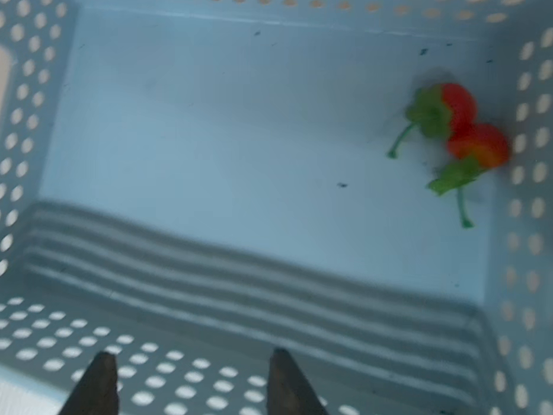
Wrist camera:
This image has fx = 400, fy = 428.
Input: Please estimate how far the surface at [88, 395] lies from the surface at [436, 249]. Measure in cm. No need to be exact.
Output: roughly 20 centimetres
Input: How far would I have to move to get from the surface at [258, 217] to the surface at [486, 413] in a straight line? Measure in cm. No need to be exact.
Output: roughly 13 centimetres
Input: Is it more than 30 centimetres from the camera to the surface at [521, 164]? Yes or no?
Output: no
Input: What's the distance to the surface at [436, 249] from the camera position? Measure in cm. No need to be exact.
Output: roughly 24 centimetres
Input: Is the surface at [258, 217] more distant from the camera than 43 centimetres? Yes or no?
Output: no
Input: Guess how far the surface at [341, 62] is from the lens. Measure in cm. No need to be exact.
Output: roughly 25 centimetres
